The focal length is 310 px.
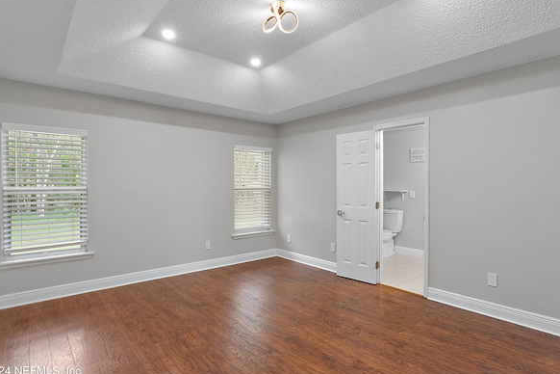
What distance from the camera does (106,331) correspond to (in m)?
2.87

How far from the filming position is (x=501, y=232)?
3092 mm

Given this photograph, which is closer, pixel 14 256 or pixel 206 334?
pixel 206 334

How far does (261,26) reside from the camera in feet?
10.4

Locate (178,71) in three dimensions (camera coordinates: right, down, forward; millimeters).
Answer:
(-1237, -1406, 3796)

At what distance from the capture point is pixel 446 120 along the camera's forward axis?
3.47 meters

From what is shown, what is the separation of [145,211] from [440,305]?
3.86 m

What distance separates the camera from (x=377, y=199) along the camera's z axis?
165 inches

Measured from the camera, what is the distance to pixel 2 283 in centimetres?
341

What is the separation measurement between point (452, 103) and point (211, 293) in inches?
141

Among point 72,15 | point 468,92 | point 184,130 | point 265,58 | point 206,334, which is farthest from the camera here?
point 184,130

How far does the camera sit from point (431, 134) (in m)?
3.61

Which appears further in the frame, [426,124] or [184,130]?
[184,130]

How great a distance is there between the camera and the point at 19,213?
11.5ft

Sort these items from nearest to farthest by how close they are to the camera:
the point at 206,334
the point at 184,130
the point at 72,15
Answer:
1. the point at 72,15
2. the point at 206,334
3. the point at 184,130

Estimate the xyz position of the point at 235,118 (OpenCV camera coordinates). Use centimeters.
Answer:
(-75, -116, 522)

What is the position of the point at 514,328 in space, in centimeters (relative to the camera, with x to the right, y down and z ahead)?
(217, 130, 286)

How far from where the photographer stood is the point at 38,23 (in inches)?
90.6

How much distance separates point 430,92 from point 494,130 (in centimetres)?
83

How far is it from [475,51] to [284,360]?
9.94ft

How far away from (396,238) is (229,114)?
3887mm

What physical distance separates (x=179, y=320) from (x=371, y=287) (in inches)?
94.3

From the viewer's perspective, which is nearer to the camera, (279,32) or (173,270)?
(279,32)
